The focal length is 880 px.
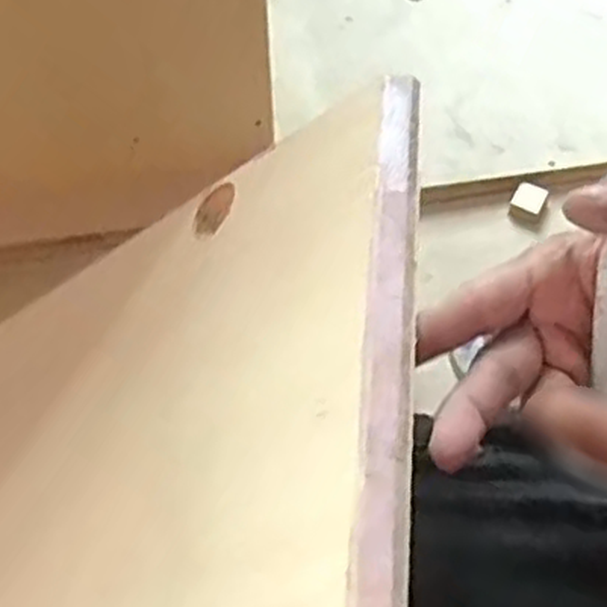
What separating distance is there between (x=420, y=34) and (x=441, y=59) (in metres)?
0.061

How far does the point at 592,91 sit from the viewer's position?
1.027 meters

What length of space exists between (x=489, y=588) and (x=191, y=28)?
2.173ft

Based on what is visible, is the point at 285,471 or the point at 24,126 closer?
the point at 285,471

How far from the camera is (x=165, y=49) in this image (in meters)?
0.906

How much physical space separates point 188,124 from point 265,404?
55.7 cm

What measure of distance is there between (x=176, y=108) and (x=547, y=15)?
50.7 cm

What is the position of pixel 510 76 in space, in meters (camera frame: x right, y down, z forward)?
(0.251, -0.275, 1.037)

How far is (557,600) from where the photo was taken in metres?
0.411

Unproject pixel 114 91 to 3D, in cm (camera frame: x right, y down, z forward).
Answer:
(-20.0, -22.4, 92.9)

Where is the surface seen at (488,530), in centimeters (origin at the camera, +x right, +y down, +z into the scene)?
(9.0, 11.0, 42.9)

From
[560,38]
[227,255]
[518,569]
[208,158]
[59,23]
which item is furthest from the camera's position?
[560,38]

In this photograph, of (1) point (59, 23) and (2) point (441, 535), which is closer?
(2) point (441, 535)

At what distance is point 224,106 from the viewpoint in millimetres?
949

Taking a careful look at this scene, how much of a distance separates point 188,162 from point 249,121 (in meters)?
0.082

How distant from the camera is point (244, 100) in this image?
944mm

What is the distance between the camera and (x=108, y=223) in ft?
3.233

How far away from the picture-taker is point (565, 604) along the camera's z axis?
40.9cm

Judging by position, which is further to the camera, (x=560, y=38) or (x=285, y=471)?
(x=560, y=38)

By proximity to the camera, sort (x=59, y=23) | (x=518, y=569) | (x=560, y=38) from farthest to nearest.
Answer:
(x=560, y=38)
(x=59, y=23)
(x=518, y=569)

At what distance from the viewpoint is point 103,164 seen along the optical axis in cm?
96.2

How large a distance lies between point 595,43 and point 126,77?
1.946ft

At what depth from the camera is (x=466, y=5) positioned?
43.49 inches
